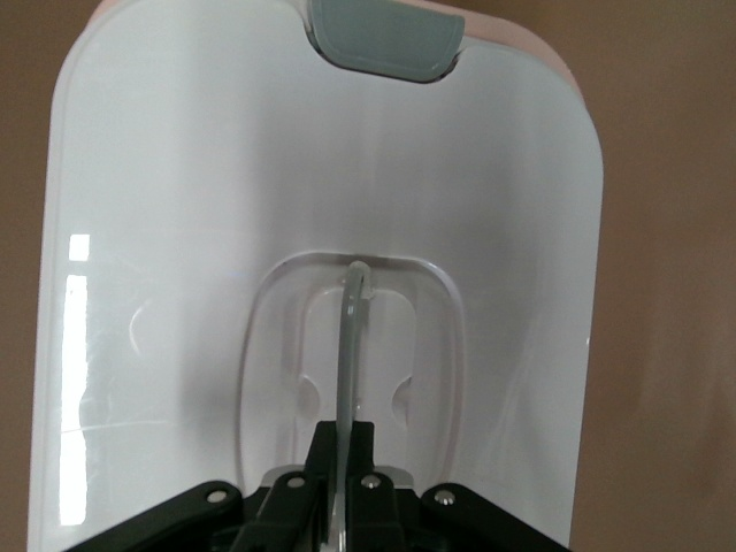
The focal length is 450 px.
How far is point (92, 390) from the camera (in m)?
0.174
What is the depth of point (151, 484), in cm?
18.3
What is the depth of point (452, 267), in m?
0.209
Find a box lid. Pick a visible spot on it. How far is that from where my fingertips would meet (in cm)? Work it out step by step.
Where the fingertips would meet: at (343, 449), depth ≈ 16.4 cm
Box lid: at (173, 229), depth ≈ 18.1 cm
Forward = object depth − fingertip depth = 18.1 − 16.4 = 1.7 cm
Right of the fingertips ≈ -7.1 cm
Down from the fingertips ≈ -8.3 cm
Straight-line distance = √(forward² + right² + down²) = √(1.7² + (-7.1)² + (-8.3)²) = 11.1 cm
